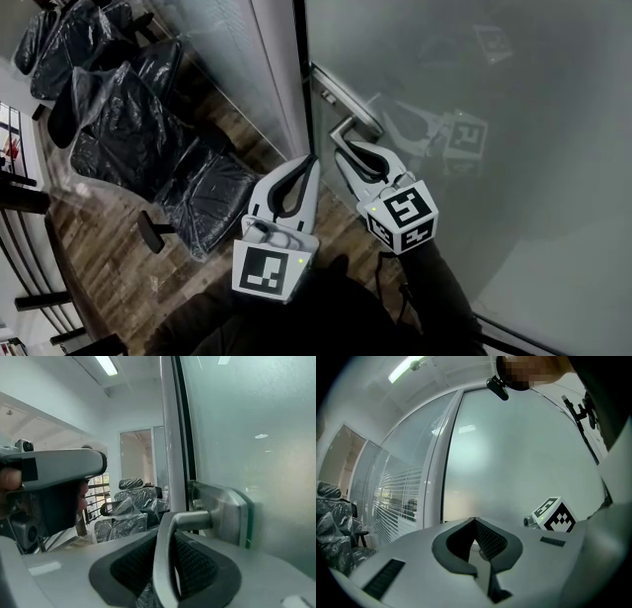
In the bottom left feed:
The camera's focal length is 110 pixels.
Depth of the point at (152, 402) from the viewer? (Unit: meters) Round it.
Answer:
2.79
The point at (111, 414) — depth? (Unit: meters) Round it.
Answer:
2.93
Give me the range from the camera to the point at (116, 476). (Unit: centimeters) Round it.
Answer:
323
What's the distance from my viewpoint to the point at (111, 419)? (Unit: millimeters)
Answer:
2953
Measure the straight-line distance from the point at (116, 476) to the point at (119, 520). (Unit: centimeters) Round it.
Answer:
242
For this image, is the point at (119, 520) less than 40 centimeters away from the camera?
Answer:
No.
